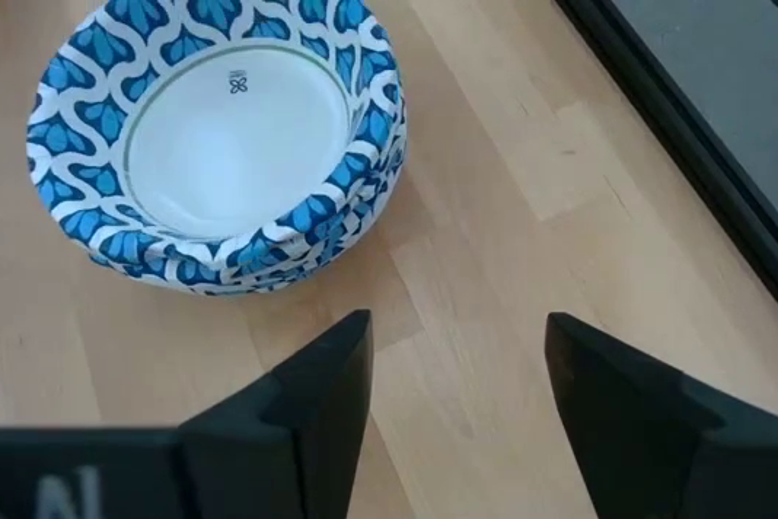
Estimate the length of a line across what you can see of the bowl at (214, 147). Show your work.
Actual size: about 17.8 cm
Edges: (28, 147), (404, 147)
Size in the image = 404 - 28 = 376 px
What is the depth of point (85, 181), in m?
0.23
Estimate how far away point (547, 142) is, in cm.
31.0
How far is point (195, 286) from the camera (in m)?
0.20
